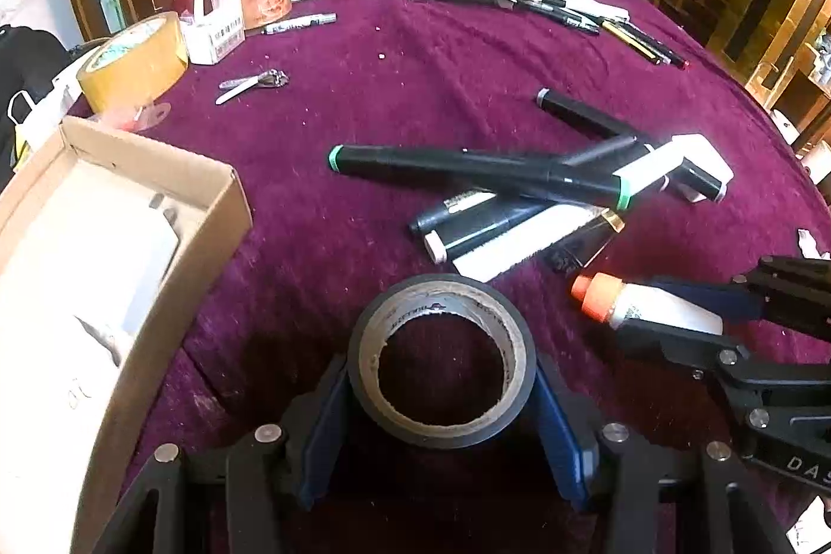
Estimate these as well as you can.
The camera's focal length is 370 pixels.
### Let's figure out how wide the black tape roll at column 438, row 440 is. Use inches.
2.3 inches

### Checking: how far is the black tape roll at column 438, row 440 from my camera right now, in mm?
94 millimeters

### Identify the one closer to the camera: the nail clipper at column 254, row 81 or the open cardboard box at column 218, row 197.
The open cardboard box

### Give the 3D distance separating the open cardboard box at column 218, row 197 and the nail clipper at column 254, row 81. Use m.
0.143 meters

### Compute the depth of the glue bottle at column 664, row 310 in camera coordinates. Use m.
0.127 meters

